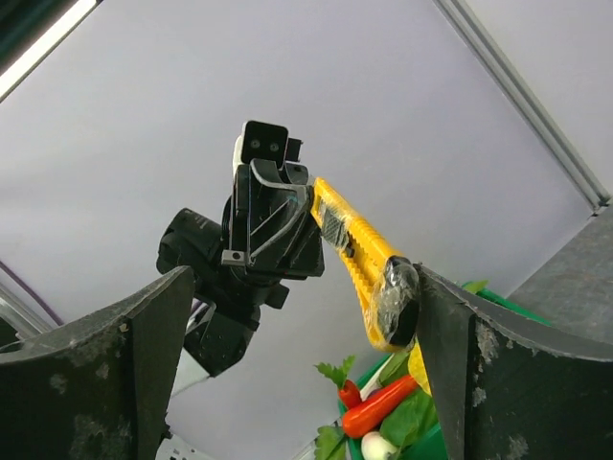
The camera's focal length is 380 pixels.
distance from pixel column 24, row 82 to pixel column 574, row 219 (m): 1.125
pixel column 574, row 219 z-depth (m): 0.803
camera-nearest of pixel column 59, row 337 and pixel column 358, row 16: pixel column 59, row 337
